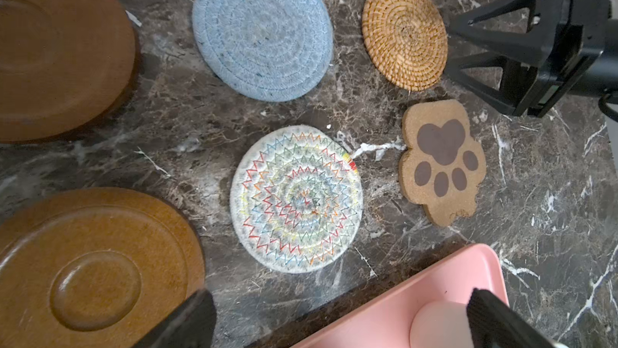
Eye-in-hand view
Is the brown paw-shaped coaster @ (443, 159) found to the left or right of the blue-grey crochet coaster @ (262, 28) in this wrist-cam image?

right

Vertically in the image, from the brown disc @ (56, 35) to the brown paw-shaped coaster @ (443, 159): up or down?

down

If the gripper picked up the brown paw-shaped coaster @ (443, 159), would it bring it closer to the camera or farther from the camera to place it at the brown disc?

closer

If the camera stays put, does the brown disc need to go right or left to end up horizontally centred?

right

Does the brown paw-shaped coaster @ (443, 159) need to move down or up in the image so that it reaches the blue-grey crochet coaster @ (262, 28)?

up

